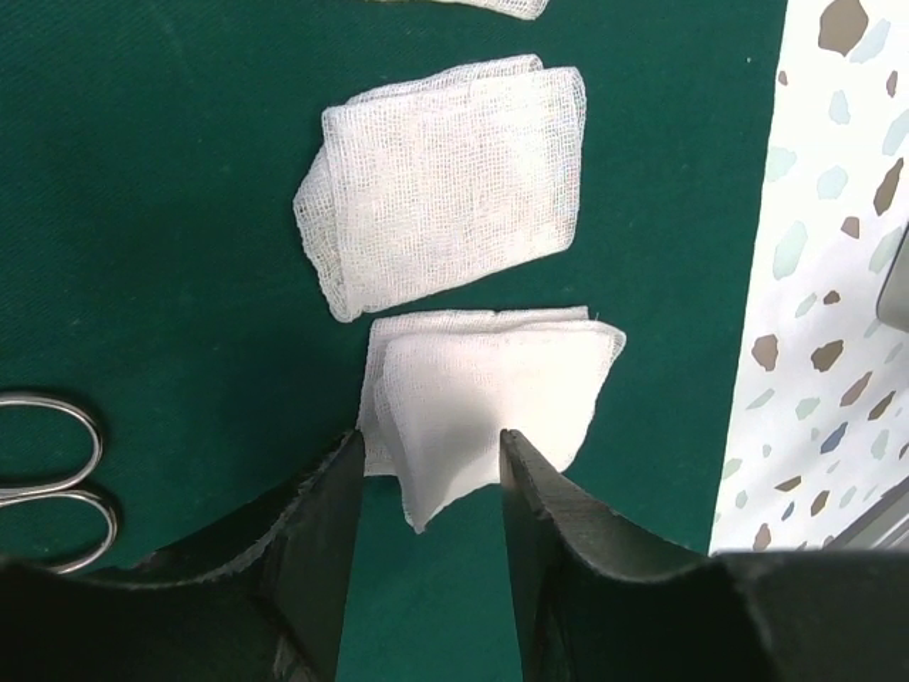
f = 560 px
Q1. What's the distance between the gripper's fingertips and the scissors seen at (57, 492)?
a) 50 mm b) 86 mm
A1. b

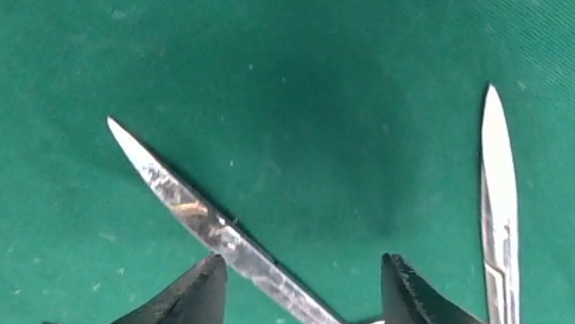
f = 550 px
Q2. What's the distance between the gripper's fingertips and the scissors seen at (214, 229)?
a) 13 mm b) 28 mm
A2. b

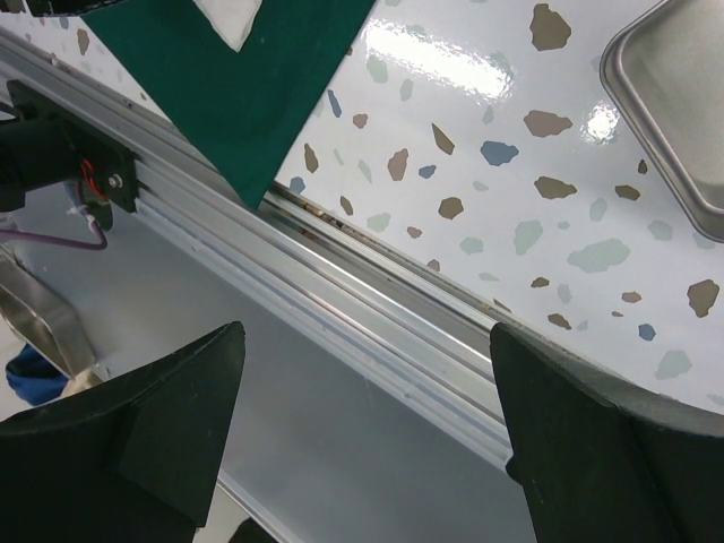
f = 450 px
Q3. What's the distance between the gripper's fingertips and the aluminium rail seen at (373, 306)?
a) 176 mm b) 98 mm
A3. a

